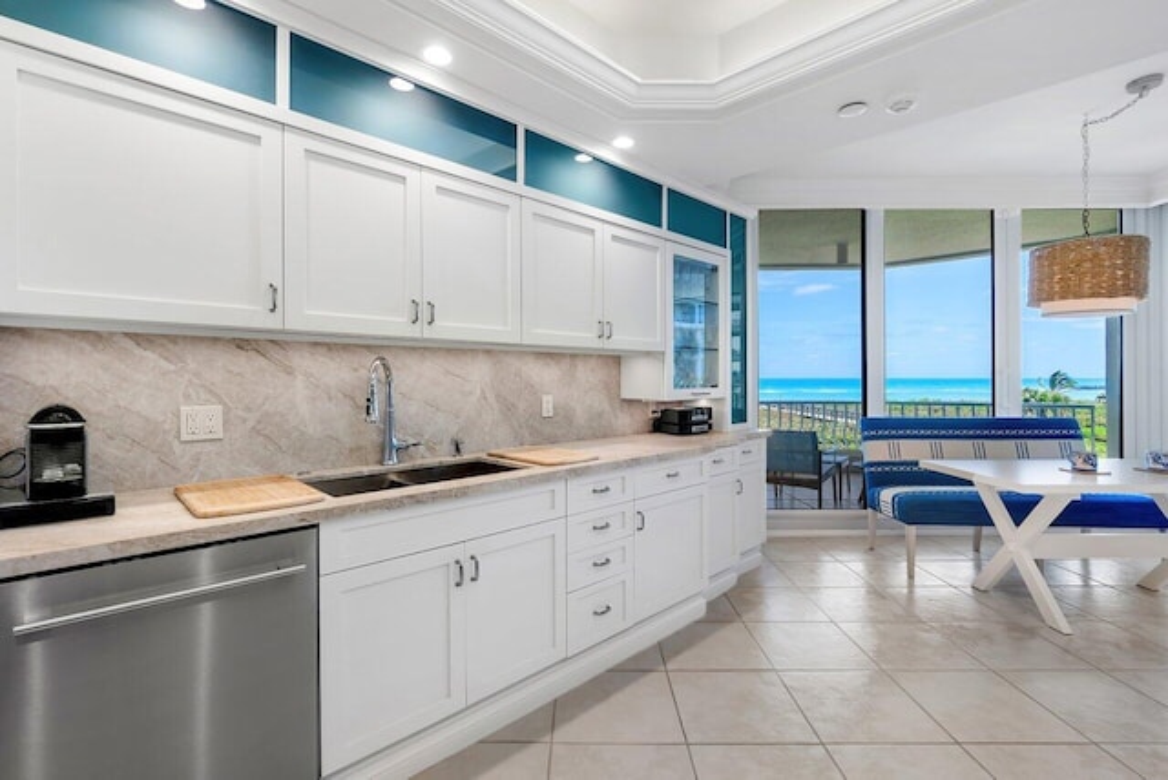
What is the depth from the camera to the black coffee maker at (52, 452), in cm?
145.9
